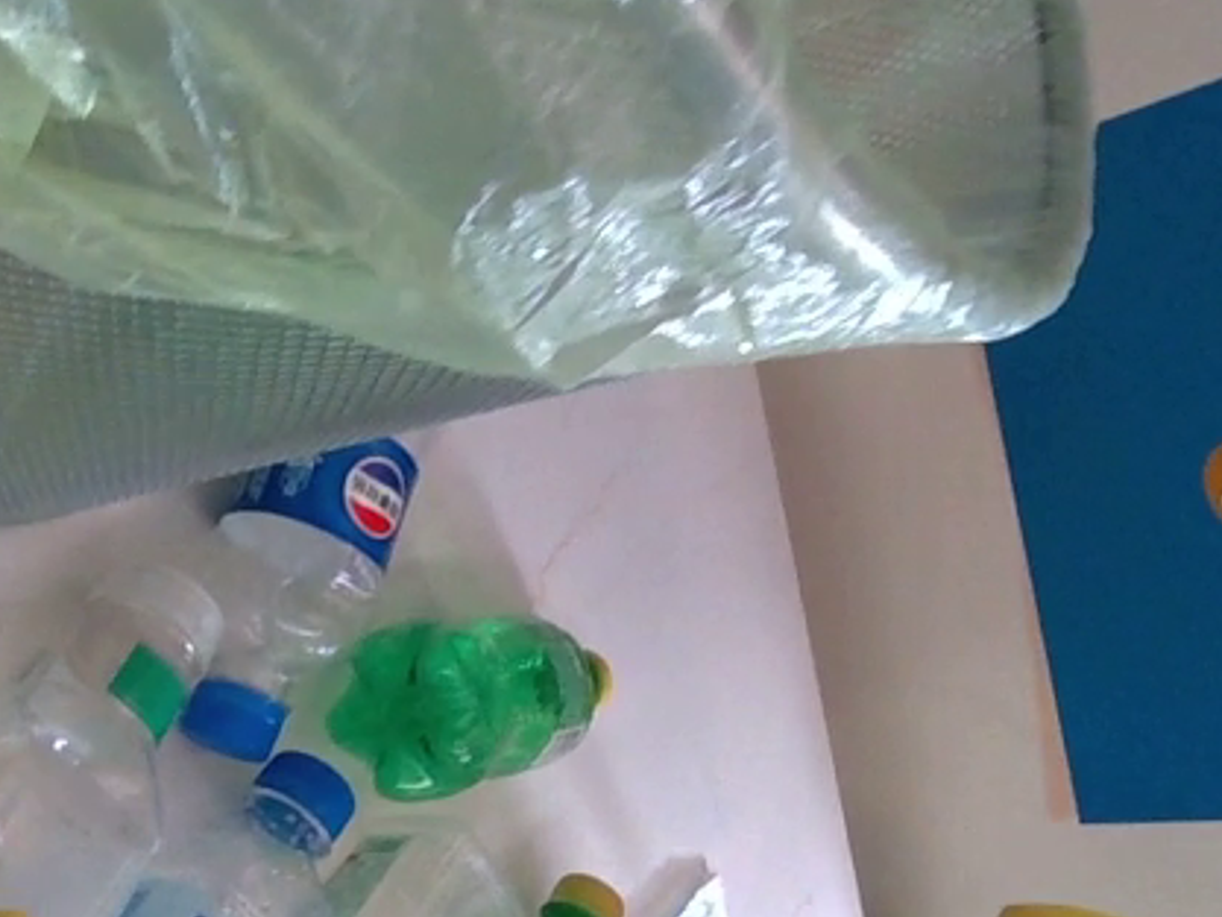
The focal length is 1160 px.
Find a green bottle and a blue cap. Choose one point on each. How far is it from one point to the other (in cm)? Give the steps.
Green bottle: at (446, 704), depth ≈ 38.2 cm
Blue cap: at (303, 804), depth ≈ 35.3 cm
Difference in the image plane ≈ 5.0 cm
Depth difference = 38.2 − 35.3 = 2.9 cm
Straight-line distance = √(difference in the image plane² + depth difference²) = √(5.0² + 2.9²) = 5.8 cm
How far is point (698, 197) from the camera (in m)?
0.108
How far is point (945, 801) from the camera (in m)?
0.755
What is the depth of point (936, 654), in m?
0.752
